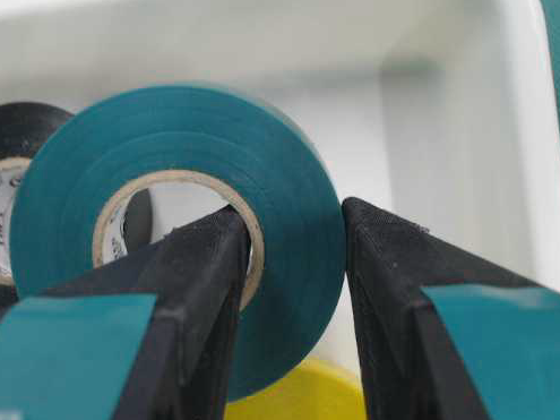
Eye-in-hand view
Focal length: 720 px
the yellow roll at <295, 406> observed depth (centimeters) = 18.0
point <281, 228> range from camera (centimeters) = 14.1
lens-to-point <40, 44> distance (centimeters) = 19.2
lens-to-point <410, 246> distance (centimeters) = 12.5
